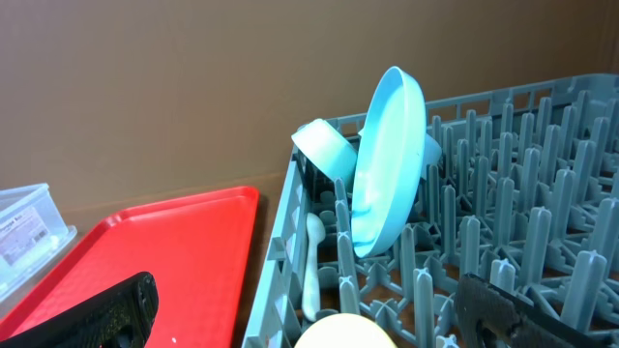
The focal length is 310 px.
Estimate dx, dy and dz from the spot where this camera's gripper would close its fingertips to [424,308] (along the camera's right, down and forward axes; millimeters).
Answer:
(83, 61, 126)

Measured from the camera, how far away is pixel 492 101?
51.5cm

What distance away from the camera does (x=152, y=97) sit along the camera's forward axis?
0.580 metres

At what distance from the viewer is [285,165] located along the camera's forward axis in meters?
0.639

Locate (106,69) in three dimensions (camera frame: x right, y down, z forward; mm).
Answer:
(-359, -187, 559)

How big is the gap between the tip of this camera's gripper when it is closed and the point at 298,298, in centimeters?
19.4

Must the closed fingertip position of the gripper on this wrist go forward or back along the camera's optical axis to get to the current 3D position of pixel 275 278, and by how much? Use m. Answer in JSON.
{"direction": "forward", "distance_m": 0.133}

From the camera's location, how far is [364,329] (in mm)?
193

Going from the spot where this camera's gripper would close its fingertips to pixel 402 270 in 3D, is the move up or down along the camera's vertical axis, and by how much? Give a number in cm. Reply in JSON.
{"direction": "down", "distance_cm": 5.2}

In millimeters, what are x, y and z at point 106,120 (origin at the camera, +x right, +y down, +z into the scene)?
(-385, -102, 601)

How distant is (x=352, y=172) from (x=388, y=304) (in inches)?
6.96

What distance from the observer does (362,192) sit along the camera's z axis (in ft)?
1.278

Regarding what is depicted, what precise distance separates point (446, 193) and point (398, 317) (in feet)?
0.404

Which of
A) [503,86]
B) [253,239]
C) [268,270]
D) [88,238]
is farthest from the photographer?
[503,86]

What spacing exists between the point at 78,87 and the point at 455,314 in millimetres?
686

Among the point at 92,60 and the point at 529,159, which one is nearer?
the point at 529,159

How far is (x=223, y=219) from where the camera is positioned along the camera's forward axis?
1.670 ft

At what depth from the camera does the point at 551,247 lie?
29.8 centimetres

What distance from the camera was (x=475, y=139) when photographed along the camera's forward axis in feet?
1.658

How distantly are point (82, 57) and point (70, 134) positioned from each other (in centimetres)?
16.2

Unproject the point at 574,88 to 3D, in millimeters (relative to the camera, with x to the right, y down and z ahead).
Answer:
(426, -135, 495)

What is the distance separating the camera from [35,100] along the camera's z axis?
0.585 meters

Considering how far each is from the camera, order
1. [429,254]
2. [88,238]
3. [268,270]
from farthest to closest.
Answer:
[88,238]
[429,254]
[268,270]

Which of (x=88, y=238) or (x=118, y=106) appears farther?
(x=118, y=106)

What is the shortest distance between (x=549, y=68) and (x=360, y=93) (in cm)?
33.5

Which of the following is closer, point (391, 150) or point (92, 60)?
point (391, 150)

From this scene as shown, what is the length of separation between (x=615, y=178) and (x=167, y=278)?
1.759 ft
